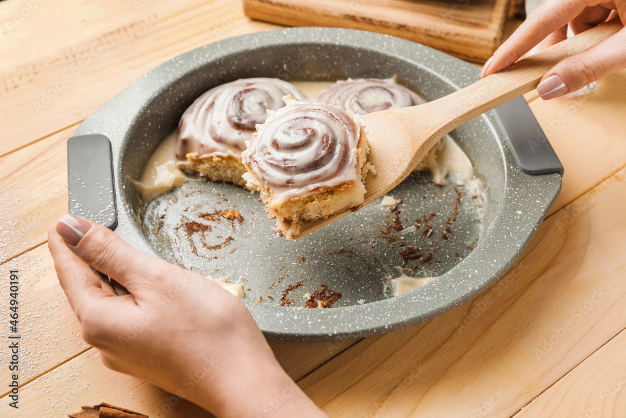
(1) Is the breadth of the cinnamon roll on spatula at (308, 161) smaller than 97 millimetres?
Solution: Yes
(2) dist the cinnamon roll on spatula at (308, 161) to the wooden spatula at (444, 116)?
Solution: Approx. 86 millimetres
